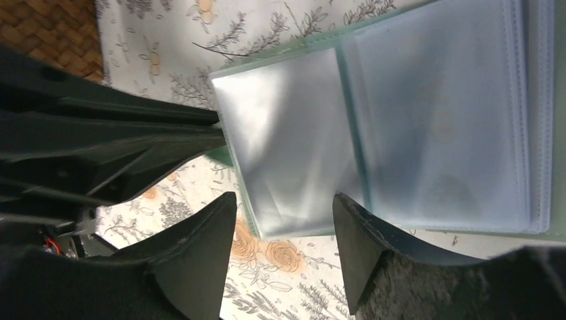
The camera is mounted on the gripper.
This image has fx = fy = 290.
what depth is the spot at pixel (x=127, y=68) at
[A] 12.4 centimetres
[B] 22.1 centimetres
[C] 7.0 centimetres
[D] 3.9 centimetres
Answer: [B]
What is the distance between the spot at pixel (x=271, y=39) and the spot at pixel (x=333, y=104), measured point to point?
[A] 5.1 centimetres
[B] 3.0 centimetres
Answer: [A]
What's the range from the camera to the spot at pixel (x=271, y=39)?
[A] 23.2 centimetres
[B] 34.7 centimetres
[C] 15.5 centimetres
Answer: [C]
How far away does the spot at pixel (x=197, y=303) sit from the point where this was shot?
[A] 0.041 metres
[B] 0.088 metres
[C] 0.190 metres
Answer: [B]
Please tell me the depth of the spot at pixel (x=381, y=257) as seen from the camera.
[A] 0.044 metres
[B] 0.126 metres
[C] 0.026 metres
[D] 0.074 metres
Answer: [D]
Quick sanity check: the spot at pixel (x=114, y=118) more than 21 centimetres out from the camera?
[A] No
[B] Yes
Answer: [A]
